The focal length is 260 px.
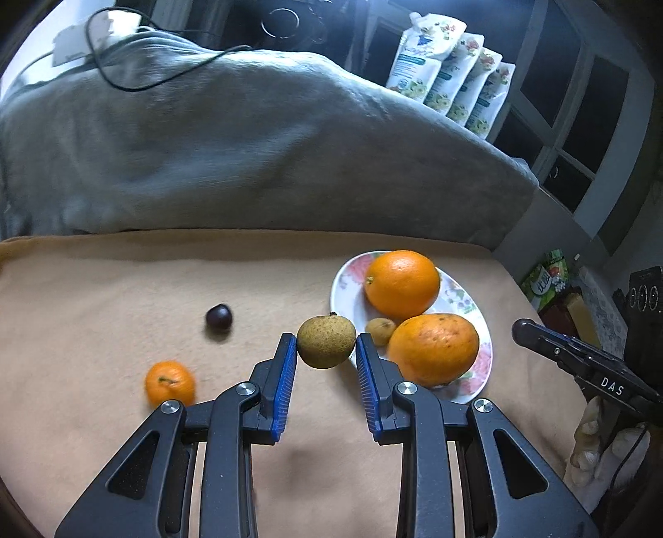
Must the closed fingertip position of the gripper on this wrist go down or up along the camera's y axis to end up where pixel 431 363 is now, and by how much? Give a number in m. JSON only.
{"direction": "down", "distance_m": 0.026}

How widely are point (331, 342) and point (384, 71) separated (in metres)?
1.093

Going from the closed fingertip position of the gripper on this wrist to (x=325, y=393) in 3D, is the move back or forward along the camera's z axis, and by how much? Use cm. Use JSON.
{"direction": "forward", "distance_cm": 4.9}

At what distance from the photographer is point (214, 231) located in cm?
23.7

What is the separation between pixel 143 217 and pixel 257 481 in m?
0.239

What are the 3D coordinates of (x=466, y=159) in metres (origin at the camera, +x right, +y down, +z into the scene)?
(0.181, -0.150, 0.269)

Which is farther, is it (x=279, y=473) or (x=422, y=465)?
(x=279, y=473)

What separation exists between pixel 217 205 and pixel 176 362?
5.57 inches

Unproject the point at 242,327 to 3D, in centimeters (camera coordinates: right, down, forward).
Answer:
(-6.9, 4.3, 19.8)

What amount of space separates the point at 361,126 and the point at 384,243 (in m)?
0.157

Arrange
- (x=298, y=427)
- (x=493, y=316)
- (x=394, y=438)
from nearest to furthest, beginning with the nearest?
1. (x=394, y=438)
2. (x=298, y=427)
3. (x=493, y=316)

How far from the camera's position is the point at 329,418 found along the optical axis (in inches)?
6.51

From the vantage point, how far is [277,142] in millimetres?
194

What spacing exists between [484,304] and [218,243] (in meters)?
0.352

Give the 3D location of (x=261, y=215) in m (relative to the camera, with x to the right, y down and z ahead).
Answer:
(-0.064, -0.058, 0.240)

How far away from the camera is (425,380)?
163 mm

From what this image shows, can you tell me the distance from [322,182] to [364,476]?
253 millimetres

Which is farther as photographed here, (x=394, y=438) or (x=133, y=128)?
(x=133, y=128)

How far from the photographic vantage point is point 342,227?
29.4cm

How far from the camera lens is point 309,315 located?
22.6 centimetres

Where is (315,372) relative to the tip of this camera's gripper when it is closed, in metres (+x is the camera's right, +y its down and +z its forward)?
(-0.008, 0.042, 0.059)

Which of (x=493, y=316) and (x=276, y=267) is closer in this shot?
(x=276, y=267)

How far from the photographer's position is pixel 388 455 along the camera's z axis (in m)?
0.151

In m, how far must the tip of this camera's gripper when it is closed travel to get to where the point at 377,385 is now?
0.053

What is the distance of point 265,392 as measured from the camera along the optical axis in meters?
0.077

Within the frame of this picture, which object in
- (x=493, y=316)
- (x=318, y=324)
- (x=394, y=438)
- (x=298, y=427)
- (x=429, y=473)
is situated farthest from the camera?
(x=493, y=316)

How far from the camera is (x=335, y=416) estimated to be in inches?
6.58
